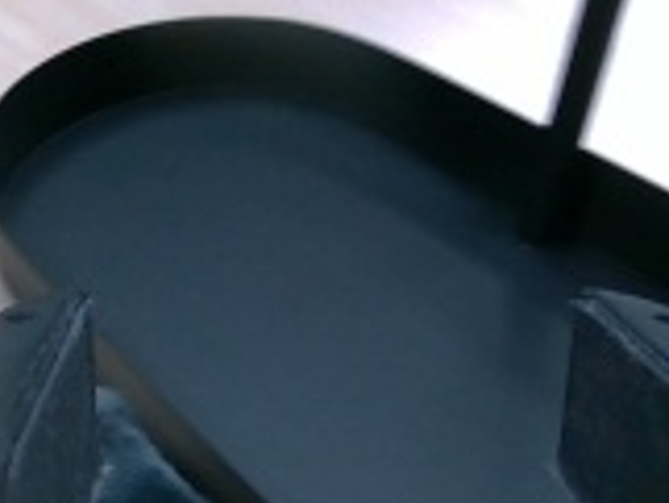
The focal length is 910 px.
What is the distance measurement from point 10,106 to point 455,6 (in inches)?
8.70

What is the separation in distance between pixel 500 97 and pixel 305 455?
19.7 centimetres

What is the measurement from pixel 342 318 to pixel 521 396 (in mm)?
54

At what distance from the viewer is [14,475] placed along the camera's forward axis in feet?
0.22

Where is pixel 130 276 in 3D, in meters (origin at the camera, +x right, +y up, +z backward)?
(-0.061, -0.007, -0.265)

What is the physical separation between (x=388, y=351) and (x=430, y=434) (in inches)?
1.18

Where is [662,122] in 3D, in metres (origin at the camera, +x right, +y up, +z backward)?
(0.125, 0.049, -0.364)

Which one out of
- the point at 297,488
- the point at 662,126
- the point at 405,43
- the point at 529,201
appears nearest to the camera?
the point at 297,488

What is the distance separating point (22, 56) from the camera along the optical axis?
36.0 centimetres

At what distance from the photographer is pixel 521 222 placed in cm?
29.1

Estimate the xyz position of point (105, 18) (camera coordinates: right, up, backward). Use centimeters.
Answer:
(-10.0, 10.1, -39.0)

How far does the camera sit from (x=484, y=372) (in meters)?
0.25

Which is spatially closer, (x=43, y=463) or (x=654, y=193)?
(x=43, y=463)

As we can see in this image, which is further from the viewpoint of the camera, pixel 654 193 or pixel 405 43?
pixel 405 43

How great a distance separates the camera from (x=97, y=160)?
0.31 m

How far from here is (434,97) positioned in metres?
0.31

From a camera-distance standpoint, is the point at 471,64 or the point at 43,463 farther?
the point at 471,64

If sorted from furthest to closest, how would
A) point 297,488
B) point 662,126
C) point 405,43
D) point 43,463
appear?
1. point 405,43
2. point 662,126
3. point 297,488
4. point 43,463

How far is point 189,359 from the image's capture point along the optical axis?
242 mm

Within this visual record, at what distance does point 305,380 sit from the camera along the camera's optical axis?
241 millimetres

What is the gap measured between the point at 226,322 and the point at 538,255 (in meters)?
0.10

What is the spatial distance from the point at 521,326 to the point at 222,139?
12.7 centimetres

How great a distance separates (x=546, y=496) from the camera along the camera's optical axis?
0.22 metres
